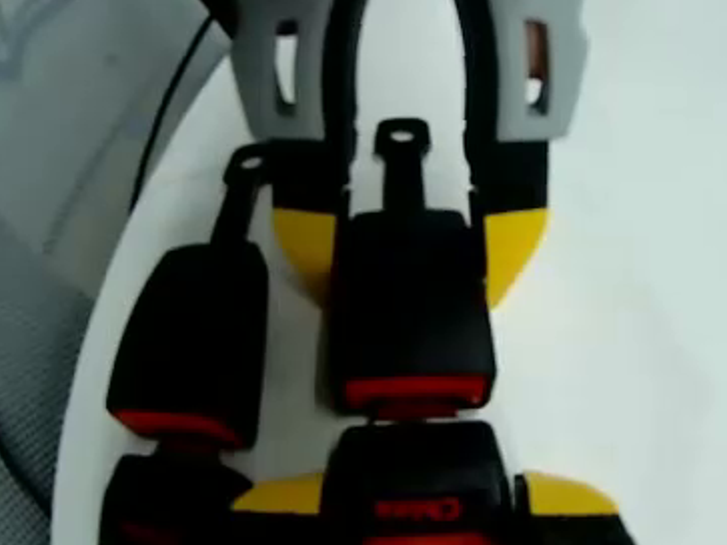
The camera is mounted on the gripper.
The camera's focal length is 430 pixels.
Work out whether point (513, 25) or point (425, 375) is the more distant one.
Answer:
point (425, 375)
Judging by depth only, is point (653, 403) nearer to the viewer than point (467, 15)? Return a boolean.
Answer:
false
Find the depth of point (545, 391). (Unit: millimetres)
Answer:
141
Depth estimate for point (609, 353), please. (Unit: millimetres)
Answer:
146
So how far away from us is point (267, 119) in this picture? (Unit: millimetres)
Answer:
114
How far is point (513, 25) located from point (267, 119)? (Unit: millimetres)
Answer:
72
